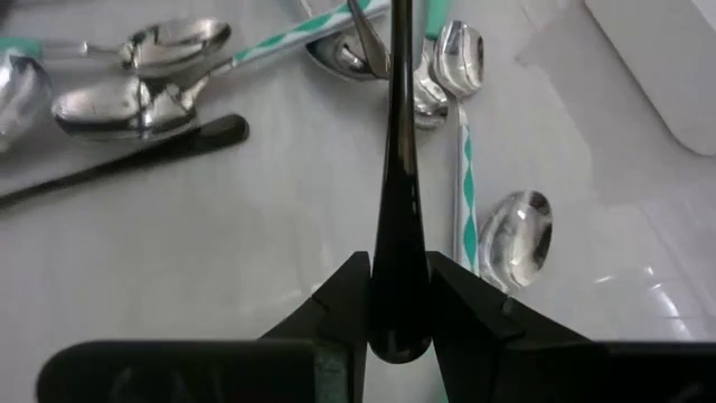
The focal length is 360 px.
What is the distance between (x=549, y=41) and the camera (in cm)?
27.8

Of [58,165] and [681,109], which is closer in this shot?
[58,165]

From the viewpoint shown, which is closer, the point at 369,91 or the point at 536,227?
the point at 536,227

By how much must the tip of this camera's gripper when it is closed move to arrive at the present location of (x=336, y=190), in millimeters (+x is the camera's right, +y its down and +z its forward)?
(-22, -24, 72)

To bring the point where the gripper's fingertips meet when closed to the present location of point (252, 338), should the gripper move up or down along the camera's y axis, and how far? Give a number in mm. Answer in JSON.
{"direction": "down", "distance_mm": 36}

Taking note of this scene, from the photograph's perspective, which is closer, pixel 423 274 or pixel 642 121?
pixel 423 274

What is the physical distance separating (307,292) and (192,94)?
109 mm

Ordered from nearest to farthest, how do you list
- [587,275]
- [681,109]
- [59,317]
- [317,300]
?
[317,300], [59,317], [587,275], [681,109]

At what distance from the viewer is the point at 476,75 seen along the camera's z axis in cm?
22.3

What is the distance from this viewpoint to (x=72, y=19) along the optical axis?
184 mm

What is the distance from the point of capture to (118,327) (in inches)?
5.34

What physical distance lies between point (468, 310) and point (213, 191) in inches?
5.24

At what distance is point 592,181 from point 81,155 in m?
0.28

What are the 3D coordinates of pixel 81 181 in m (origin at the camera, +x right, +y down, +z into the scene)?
(-0.119, -0.009, 0.153)

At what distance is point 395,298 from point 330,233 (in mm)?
88

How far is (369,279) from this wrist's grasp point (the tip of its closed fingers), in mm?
24

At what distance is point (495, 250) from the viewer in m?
0.17

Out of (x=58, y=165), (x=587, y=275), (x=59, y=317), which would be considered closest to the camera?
(x=59, y=317)

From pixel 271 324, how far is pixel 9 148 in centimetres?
13.3

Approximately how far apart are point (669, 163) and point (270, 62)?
28.0cm

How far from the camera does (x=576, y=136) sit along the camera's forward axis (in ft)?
0.80

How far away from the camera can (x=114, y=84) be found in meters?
0.15

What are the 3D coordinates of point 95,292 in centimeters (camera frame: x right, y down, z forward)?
(-10.2, 3.5, 13.8)

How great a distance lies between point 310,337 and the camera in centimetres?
5.8

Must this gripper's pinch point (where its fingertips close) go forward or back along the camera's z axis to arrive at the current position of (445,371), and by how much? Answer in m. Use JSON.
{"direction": "back", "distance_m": 0.025}

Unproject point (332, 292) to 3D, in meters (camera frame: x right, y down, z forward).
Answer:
(-0.006, 0.019, 0.077)

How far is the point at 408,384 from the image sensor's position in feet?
0.50
